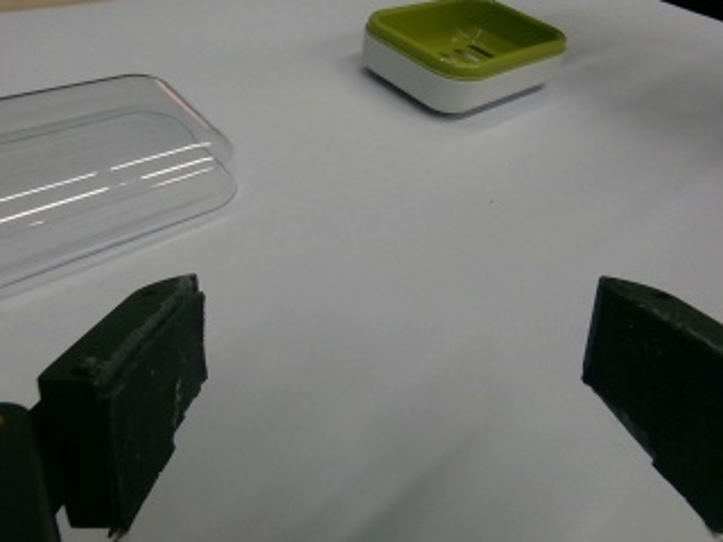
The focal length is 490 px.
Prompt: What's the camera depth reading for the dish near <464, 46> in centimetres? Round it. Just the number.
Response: 38

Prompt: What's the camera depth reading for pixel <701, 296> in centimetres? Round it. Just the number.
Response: 24

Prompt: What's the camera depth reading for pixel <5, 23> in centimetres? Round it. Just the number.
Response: 33

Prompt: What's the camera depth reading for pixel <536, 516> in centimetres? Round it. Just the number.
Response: 16

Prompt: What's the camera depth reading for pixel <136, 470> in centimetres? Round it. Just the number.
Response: 7

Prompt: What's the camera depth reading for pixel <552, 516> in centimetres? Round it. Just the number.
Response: 16

